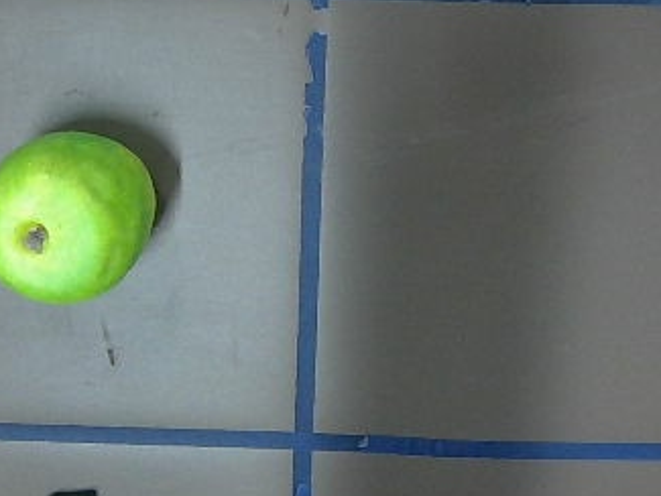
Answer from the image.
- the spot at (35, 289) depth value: 415 mm
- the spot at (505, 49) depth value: 448 mm
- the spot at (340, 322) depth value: 496 mm
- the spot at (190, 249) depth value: 484 mm
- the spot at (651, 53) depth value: 449 mm
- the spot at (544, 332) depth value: 498 mm
